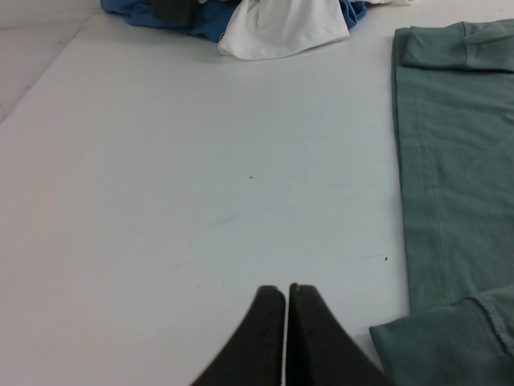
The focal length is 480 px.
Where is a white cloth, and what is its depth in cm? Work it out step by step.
Location: (280, 26)
Opposite edges: (226, 29), (347, 29)
Size in pixels = 347 - 226 = 121 px
Physical size ~ 13.5 cm
Distance from the camera = focal length * physical size / size in pixels = 480 * 13.5 / 121 = 53.6 cm
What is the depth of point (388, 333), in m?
0.243
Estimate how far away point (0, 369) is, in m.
0.267
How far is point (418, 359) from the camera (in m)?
0.230
